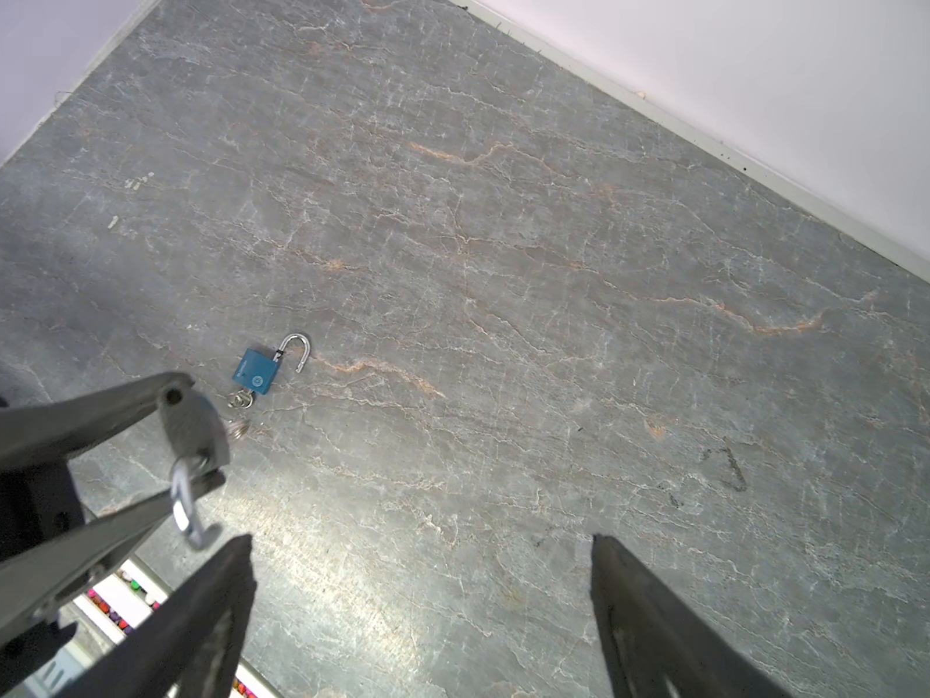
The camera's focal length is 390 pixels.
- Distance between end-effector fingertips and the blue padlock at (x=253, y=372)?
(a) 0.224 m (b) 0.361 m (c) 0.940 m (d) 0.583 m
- (b)
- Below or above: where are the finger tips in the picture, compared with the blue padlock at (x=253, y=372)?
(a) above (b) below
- (b)
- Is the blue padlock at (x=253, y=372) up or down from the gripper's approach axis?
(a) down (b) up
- (a)
